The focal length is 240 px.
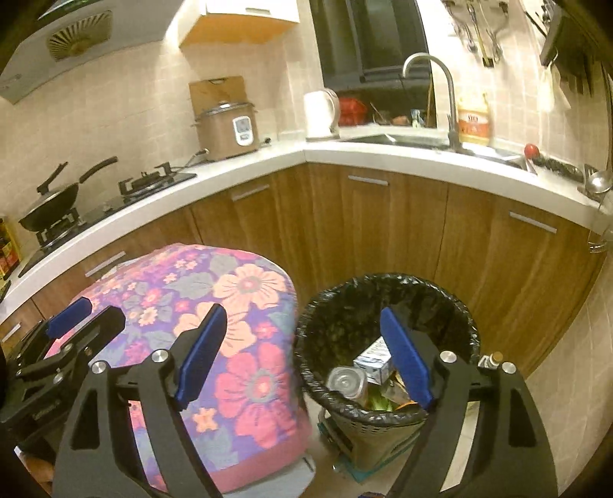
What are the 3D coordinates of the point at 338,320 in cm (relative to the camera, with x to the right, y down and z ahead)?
(5.6, 12.3, 39.8)

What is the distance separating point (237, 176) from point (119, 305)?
1.597 feet

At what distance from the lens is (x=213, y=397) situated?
0.191 metres

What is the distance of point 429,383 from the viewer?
2.48 inches

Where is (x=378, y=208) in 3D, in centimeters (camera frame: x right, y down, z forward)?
(22.3, -12.8, 70.5)

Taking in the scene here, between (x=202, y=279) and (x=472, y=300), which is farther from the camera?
(x=472, y=300)

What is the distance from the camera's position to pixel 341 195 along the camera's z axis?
0.793m

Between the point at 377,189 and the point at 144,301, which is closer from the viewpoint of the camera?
the point at 144,301

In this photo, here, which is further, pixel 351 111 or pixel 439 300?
pixel 351 111

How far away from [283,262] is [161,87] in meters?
1.055

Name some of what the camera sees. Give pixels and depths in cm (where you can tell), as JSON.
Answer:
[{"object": "clear plastic bottle", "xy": [345, 381]}, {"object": "flowered cloth cover", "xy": [229, 326]}, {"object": "white carton", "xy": [373, 360], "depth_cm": 34.2}, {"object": "black liner", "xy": [387, 302]}, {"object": "white counter", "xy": [421, 161], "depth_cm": 51.8}]

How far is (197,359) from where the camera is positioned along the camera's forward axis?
0.254 feet

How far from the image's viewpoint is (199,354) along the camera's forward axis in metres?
0.080

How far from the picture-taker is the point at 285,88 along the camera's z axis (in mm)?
1110

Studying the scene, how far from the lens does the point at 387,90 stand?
1003 millimetres

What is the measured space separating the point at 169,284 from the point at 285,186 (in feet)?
1.824

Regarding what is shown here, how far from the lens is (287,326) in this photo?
0.924ft

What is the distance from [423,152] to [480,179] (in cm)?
19.4
